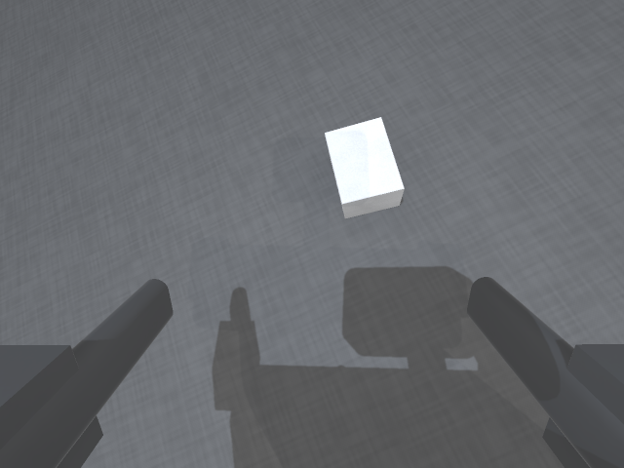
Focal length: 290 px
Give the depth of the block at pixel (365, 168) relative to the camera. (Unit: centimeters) The z-distance from the camera to the block at pixel (365, 168) is 15.5 cm.
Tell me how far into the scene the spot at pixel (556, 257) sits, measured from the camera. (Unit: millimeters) The spot at pixel (556, 257) is at a depth of 150 mm.
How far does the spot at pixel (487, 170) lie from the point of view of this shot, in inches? The spot at pixel (487, 170) has a depth from the camera of 6.6 in.
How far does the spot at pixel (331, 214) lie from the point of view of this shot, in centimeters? The spot at pixel (331, 214) has a depth from the camera of 17.7 cm.
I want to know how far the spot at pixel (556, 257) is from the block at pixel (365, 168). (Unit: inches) The vector from the spot at pixel (556, 257) to the block at pixel (365, 168) has a length of 4.2 in.
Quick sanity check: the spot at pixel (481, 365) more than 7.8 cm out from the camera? Yes.
